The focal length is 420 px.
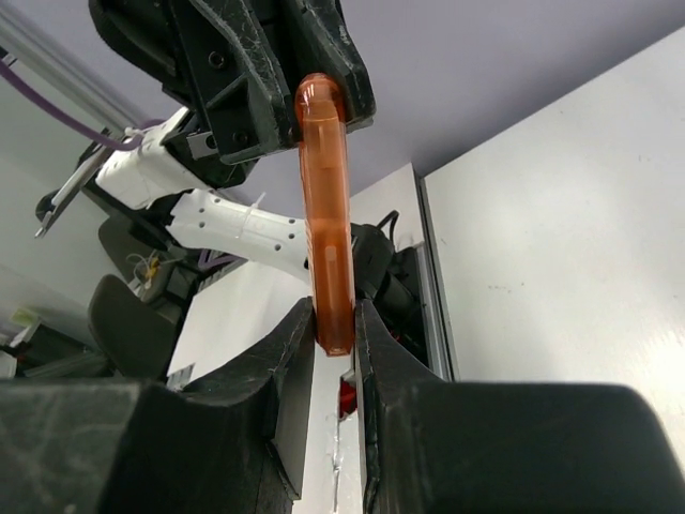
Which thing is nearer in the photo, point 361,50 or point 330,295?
point 330,295

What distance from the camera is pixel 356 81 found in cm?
10.5

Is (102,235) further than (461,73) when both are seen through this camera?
Yes

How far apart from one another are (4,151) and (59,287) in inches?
32.01

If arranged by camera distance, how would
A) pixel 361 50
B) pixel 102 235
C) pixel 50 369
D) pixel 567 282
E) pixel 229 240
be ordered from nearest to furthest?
pixel 567 282 → pixel 229 240 → pixel 361 50 → pixel 50 369 → pixel 102 235

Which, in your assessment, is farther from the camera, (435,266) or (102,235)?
(102,235)

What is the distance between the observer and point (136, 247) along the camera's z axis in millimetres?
2633

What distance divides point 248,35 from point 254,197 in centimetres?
68.8

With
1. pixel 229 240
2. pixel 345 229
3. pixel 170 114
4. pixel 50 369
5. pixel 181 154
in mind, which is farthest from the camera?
pixel 50 369

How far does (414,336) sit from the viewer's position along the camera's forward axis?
0.488 m

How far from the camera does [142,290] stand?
2523mm

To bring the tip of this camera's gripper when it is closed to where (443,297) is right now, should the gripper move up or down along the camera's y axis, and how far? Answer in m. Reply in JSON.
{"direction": "down", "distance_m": 0.033}

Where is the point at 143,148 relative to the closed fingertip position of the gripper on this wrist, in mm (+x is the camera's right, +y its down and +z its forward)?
(-179, -113, 221)

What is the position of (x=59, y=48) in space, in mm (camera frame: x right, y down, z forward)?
(-407, -285, 578)

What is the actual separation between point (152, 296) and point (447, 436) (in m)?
2.725

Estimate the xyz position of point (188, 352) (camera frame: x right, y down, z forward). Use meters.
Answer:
(-0.328, 0.199, 0.842)

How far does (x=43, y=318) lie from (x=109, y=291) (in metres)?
1.182

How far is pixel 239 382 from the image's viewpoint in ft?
0.248

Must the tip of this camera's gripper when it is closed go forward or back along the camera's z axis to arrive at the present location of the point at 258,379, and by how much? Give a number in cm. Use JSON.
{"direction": "back", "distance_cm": 7.1}

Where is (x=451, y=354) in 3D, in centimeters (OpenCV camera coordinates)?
(10.7, 10.9, 45.4)

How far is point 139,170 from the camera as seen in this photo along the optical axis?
15.78 inches

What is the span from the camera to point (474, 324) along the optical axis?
456mm

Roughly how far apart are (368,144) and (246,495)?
26.59 inches

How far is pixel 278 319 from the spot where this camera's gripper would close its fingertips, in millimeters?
575

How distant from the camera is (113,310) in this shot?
1.700 meters

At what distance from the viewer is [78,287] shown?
248.6 centimetres

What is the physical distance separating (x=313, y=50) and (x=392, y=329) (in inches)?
15.85
